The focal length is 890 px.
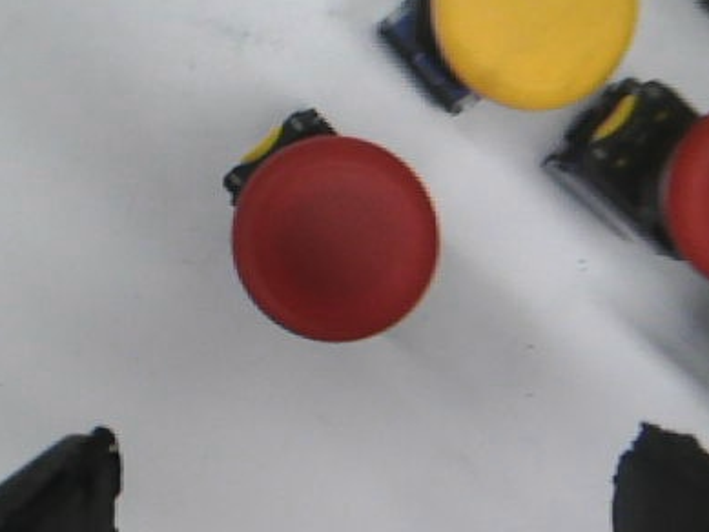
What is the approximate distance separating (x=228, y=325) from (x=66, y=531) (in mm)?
143

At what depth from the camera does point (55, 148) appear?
0.749 feet

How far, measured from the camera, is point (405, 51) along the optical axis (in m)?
0.21

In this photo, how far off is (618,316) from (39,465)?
0.596 ft

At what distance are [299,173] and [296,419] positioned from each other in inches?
4.10

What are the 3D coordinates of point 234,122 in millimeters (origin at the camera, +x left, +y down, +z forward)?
(31, -37, 231)

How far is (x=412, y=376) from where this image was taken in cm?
24.7

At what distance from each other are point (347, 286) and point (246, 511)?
111 millimetres

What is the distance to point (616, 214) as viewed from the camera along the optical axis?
215 millimetres

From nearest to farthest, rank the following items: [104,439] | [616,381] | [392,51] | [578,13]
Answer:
[104,439], [578,13], [392,51], [616,381]

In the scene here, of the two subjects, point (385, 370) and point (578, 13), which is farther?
point (385, 370)

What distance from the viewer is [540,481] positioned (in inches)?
10.08

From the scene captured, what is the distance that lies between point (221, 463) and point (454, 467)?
0.215 feet

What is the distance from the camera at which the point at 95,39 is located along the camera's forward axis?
0.738ft

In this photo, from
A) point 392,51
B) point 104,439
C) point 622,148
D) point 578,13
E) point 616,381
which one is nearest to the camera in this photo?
point 104,439

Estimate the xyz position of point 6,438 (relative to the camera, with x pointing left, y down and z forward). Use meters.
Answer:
(0.093, 0.046, 0.240)

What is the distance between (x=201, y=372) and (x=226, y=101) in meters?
0.07

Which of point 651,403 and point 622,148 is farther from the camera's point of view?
point 651,403

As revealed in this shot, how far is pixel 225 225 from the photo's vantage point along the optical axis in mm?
236

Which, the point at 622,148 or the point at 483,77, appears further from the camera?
the point at 622,148

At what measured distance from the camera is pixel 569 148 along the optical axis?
0.741 ft

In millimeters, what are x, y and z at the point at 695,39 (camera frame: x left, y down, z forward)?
(-90, -60, 237)

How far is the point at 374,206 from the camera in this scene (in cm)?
16.3
